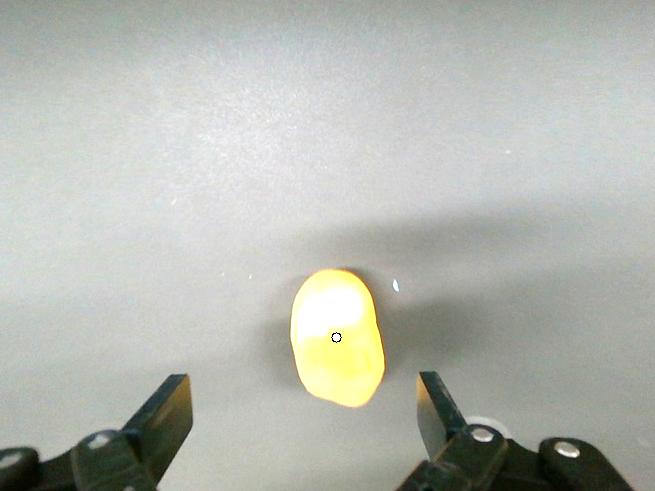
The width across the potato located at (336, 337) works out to 5.7 centimetres.
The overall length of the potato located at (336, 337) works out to 9.2 centimetres.
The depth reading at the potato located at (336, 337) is 25.2 centimetres.
